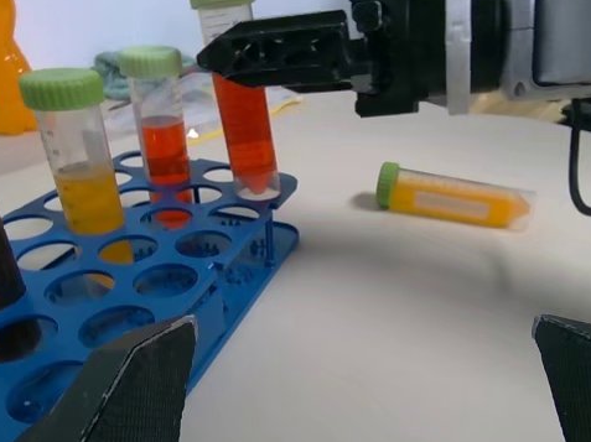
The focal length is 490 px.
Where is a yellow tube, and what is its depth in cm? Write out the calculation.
Location: (413, 192)
Opposite edges: (377, 183), (528, 215)
Size in the image = sqrt((528 - 377)^2 + (215 - 183)^2) = 154 px
Real size ≈ 11.8 cm
Depth = focal length * real size / size in the image = 490 * 11.8 / 154 = 37.5 cm
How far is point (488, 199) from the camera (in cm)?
37.2
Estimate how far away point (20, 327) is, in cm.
20.5
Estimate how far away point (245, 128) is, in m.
0.271
